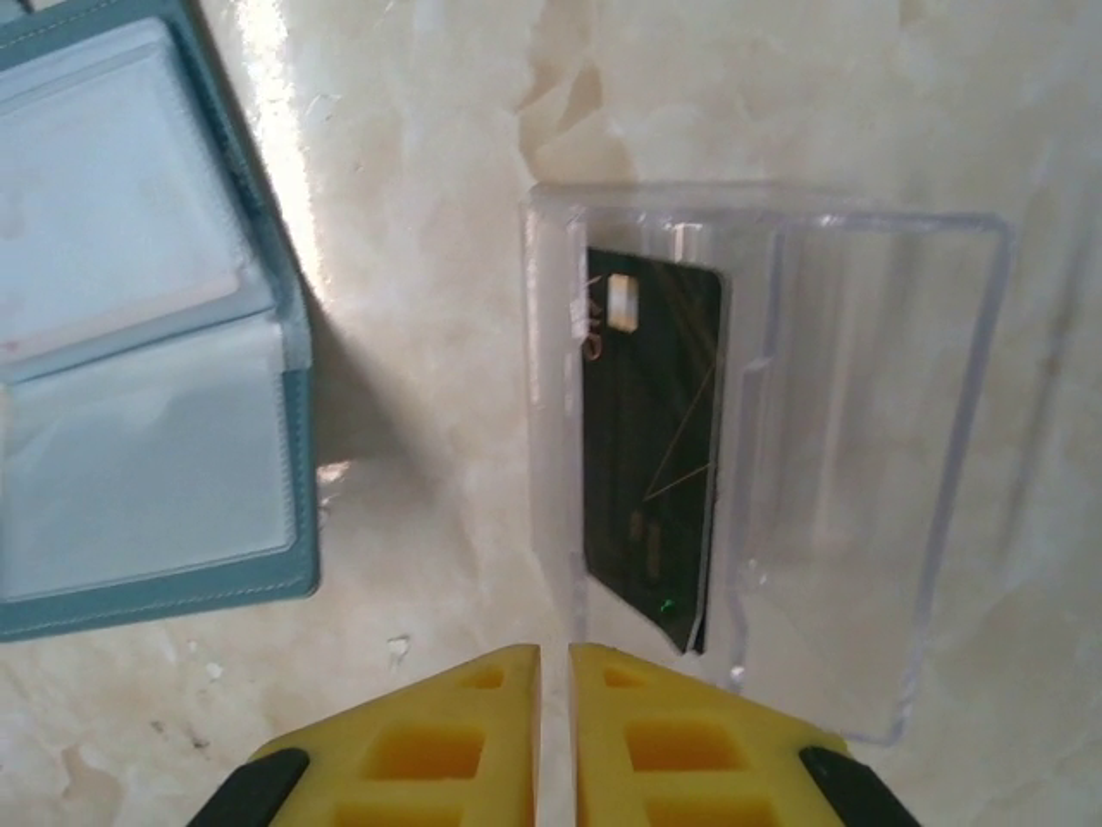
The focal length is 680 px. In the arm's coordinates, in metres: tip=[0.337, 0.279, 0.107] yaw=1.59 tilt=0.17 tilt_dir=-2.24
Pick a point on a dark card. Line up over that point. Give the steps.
Dark card: pixel (651, 371)
Spot straight below the gripper: (592, 464)
Error right in the picture ≈ 0.013 m
Error up in the picture ≈ 0.027 m
Picture right, in the arm's axes = (cos(yaw), sin(yaw)) = (cos(1.59), sin(1.59)) = (-0.019, 1.000)
Picture up, in the arm's axes = (-sin(yaw), cos(yaw)) = (-1.000, -0.019)
Move = error right × picture right + error up × picture up = 0.013 × (-0.019, 1.000) + 0.027 × (-1.000, -0.019) = (-0.027, 0.012) m
New position = tip + move = (0.337, 0.279) + (-0.027, 0.012) = (0.310, 0.291) m
Length of the move = √((-0.027)² + 0.012²) = 0.030 m
Lined up already (within 0.02 m)? 0.030 ≥ 0.02, so no
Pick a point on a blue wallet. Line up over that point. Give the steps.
Blue wallet: pixel (159, 455)
Spot straight below the gripper: (592, 464)
Error right in the picture ≈ -0.115 m
Error up in the picture ≈ -0.004 m
Picture right, in the arm's axes = (cos(yaw), sin(yaw)) = (cos(1.59), sin(1.59)) = (-0.019, 1.000)
Picture up, in the arm's axes = (-sin(yaw), cos(yaw)) = (-1.000, -0.019)
Move = error right × picture right + error up × picture up = -0.115 × (-0.019, 1.000) + (-0.004) × (-1.000, -0.019) = (0.006, -0.115) m
New position = tip + move = (0.337, 0.279) + (0.006, -0.115) = (0.343, 0.164) m
Length of the move = √(0.006² + (-0.115)²) = 0.115 m
Lined up already (within 0.02 m)? 0.115 ≥ 0.02, so no
